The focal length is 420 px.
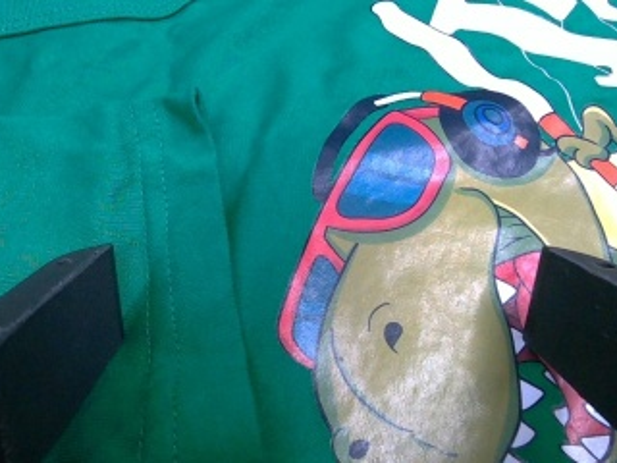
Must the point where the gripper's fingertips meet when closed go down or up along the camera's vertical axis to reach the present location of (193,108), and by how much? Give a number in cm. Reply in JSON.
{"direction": "up", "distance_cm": 4.4}

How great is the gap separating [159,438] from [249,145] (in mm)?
76

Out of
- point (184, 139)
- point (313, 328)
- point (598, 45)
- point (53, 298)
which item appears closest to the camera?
point (53, 298)

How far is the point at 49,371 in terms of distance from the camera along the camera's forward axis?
0.06 metres

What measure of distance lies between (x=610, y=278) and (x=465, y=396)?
0.123 ft

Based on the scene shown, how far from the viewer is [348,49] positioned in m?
0.14

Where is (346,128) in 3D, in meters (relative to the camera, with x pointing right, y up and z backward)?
(0.011, 0.030, -0.123)

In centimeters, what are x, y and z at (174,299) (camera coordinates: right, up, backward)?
(-3.2, -1.6, -9.7)

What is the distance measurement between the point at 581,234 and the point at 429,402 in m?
0.06

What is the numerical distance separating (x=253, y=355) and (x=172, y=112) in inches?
2.92

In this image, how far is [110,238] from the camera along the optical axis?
0.10m

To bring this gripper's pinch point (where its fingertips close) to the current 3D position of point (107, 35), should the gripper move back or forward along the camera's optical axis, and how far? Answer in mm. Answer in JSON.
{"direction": "forward", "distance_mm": 22}

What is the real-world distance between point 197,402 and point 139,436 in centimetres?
1.3

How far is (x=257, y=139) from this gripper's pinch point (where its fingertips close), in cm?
3.9

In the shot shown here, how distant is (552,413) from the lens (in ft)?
0.29

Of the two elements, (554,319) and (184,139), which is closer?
(554,319)

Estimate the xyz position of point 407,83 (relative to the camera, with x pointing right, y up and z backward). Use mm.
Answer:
(31, 46, -132)

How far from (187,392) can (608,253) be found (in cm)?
10.6

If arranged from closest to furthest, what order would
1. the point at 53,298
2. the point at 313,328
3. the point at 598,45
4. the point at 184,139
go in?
the point at 53,298, the point at 313,328, the point at 184,139, the point at 598,45

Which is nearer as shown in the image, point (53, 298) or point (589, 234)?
point (53, 298)

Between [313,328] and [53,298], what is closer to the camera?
[53,298]

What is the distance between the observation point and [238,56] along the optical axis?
13.5 centimetres

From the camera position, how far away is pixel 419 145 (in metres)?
0.12

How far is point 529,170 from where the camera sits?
0.12 metres

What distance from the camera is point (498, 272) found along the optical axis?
10.4cm

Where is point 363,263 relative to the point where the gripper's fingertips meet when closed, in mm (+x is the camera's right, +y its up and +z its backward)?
(10, 0, 10)

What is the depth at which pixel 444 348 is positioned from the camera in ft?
0.31
